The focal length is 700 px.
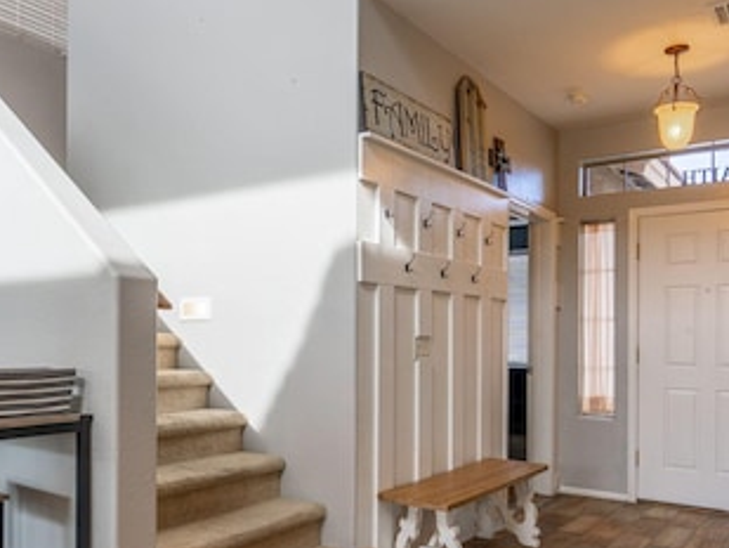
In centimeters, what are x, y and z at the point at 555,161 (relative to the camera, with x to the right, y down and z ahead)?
(145, -83, 547)

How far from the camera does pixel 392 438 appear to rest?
3.36m

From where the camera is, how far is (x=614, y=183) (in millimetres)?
5305

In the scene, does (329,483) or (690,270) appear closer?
(329,483)

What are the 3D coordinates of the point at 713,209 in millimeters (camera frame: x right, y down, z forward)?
(2361, -423, 4852)

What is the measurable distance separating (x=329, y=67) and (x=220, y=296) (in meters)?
1.25

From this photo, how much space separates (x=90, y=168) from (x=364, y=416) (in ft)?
7.87

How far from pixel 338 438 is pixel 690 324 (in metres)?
2.94

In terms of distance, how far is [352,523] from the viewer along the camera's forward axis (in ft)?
10.2

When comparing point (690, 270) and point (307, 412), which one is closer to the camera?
point (307, 412)

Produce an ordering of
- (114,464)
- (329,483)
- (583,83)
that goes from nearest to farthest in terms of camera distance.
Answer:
(114,464) < (329,483) < (583,83)

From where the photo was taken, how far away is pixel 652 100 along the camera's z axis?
15.9 ft

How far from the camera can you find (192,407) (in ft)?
11.7

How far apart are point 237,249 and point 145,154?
36.6 inches

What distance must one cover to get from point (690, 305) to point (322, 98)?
10.0 ft

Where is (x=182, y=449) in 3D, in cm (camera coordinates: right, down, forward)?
(-83, 81, 315)

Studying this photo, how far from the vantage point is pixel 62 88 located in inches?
222

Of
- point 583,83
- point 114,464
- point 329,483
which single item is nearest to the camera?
point 114,464

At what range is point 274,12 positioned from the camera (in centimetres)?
358

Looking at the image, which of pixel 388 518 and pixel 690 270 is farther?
pixel 690 270

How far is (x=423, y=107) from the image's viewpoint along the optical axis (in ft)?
12.4

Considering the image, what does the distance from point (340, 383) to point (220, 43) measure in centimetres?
190

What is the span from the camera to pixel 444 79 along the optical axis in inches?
158
